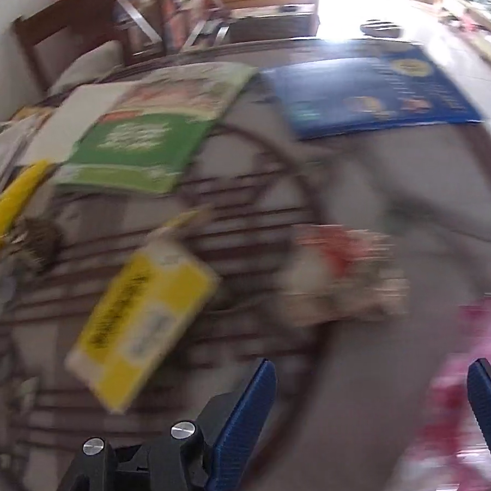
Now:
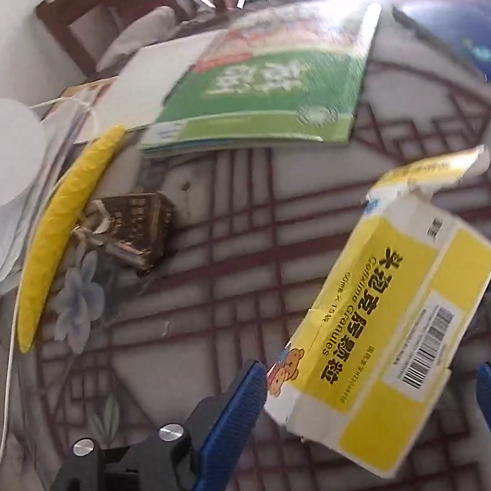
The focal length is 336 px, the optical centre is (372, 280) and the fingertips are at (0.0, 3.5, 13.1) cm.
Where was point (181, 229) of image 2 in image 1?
[64, 247]
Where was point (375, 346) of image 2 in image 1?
[122, 332]
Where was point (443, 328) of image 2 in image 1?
[161, 326]
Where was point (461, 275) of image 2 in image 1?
[181, 293]
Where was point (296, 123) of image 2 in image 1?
[141, 178]
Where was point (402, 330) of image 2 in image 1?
[139, 324]
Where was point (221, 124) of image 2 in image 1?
[99, 173]
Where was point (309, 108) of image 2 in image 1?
[153, 166]
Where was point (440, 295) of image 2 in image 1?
[166, 306]
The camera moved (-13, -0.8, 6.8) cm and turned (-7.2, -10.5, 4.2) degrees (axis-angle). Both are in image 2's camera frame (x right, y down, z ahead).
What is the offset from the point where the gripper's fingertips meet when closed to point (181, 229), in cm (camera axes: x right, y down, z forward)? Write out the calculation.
Same point in image 1: (64, 247)
Lens distortion: too large to triangulate
Estimated depth ~ 20.0 cm
Right of the camera ~ -12.9 cm
Down from the camera ~ -3.4 cm
Offset = (right, down, depth) - fingertips = (-12.9, -3.4, 20.0) - (0.0, 3.5, 13.1) = (-12.9, -6.9, 6.9) cm
Between the fingers? no
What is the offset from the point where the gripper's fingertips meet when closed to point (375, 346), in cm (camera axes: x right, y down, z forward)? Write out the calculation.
Same point in image 1: (122, 332)
Lens distortion: too large to triangulate
Estimated depth ~ 13.7 cm
Right of the camera = (x - centre x) * depth / focal length = (375 - 372) * 13.7 / 336 = 0.1 cm
Down from the camera = (y - centre y) * depth / focal length = (346 - 280) * 13.7 / 336 = 2.7 cm
Offset = (right, down, depth) - fingertips = (0.1, 2.7, 13.7) - (0.0, 3.5, 13.1) = (0.1, -0.8, 0.6) cm
Between the fingers? maybe
